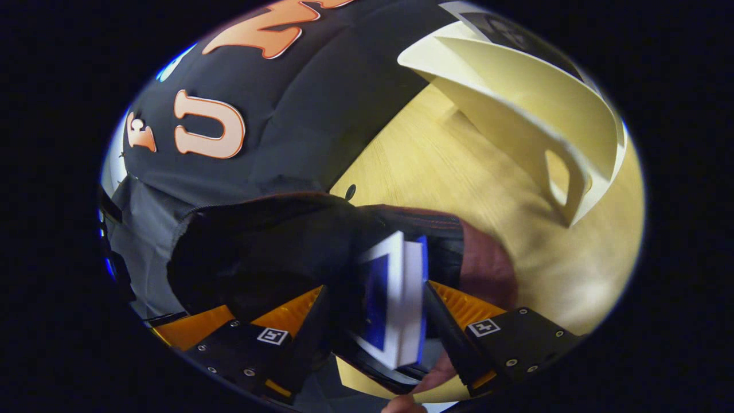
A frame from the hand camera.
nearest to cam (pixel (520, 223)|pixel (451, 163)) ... pixel (520, 223)
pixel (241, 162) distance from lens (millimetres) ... 478
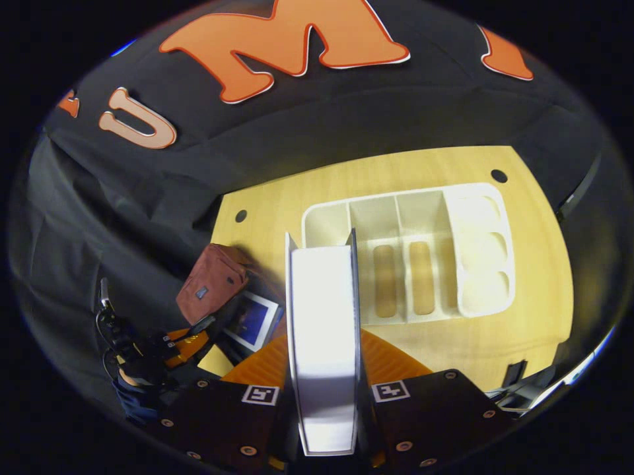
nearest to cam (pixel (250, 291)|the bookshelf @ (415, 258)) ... bookshelf @ (415, 258)
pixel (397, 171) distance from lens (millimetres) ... 559
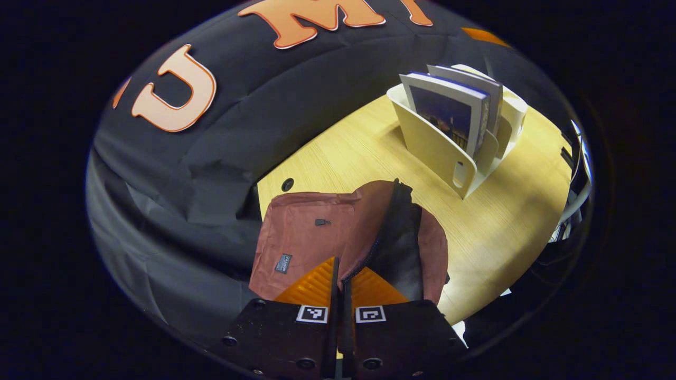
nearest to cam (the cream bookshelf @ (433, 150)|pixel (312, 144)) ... cream bookshelf @ (433, 150)
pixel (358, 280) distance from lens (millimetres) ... 100
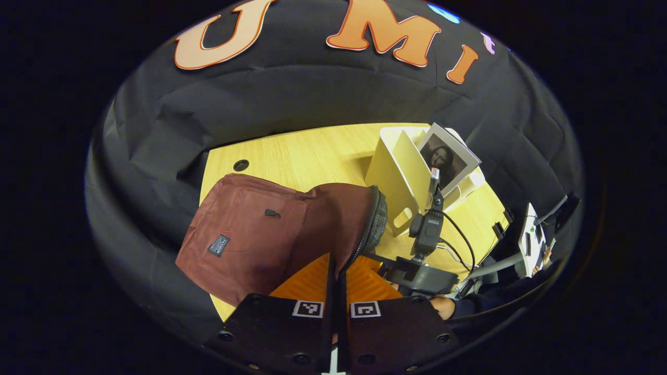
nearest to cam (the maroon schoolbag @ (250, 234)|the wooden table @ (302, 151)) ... maroon schoolbag
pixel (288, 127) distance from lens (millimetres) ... 562
